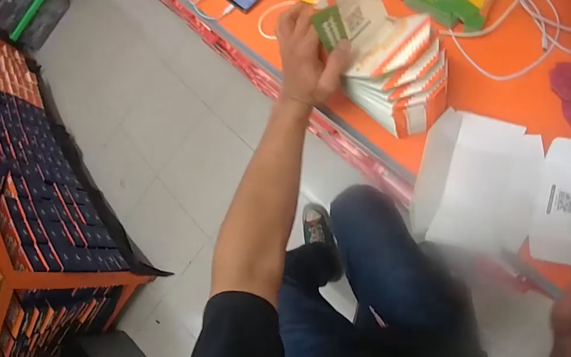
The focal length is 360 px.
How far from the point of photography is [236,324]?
31.6 centimetres

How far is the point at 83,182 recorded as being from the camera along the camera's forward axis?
1611mm

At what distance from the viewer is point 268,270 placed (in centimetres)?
37.3

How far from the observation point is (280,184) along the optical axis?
42.4 cm

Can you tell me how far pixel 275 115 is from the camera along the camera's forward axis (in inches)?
17.87

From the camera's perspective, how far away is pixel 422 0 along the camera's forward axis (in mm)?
478

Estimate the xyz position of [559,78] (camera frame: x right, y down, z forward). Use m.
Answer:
(0.401, -0.134, 0.404)

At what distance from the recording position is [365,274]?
2.030 ft

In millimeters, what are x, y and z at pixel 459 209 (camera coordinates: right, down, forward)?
(231, 48, 447)

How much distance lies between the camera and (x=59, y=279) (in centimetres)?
106.7

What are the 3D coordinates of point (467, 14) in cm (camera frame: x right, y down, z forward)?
(27.3, -24.5, 45.6)

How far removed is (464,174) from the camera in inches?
17.68
